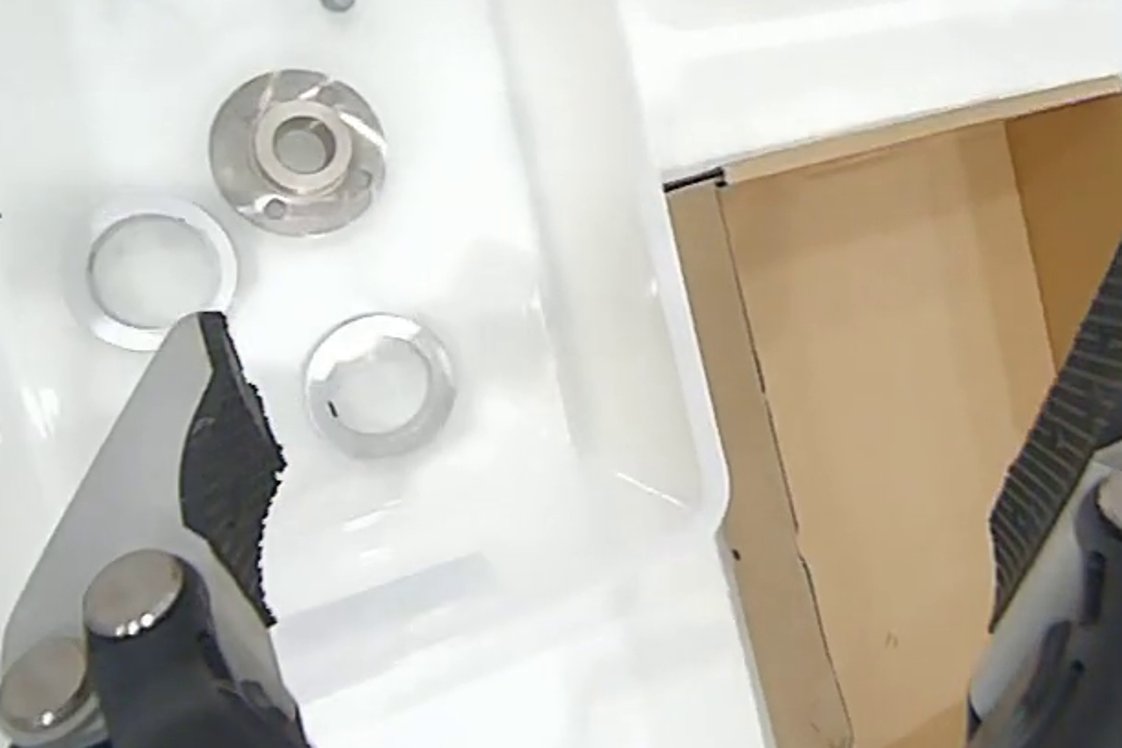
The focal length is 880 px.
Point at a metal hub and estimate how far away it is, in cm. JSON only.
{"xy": [297, 151], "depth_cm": 30.7}
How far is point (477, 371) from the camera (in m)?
0.331
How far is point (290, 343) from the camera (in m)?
0.305
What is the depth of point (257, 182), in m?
0.300
